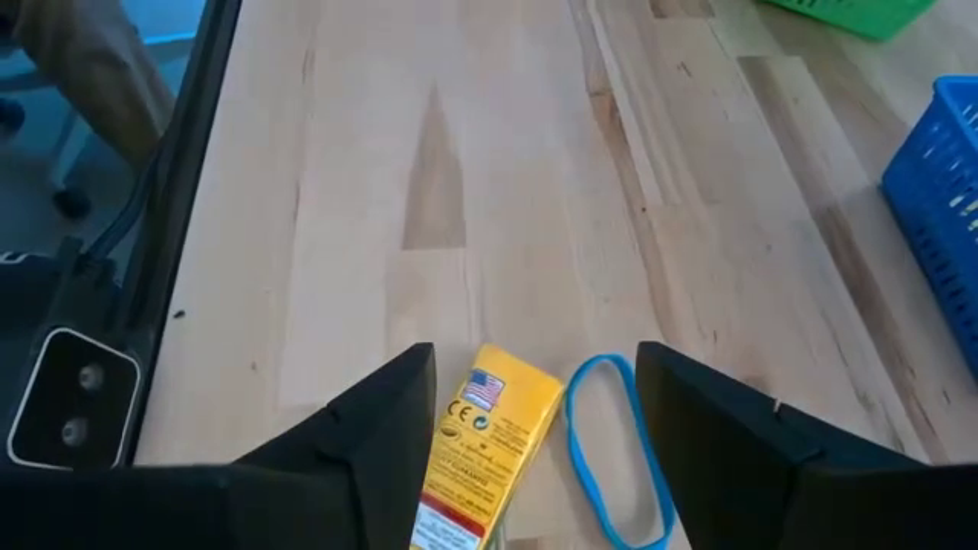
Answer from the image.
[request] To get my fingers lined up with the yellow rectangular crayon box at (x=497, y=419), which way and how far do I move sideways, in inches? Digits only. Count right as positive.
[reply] -0.4
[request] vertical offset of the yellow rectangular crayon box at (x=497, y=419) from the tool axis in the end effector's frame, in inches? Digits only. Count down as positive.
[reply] 2.4
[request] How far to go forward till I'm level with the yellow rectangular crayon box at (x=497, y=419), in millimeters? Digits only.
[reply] 60
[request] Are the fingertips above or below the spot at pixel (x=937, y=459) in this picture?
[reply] above
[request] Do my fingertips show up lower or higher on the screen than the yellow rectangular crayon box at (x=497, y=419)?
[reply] higher
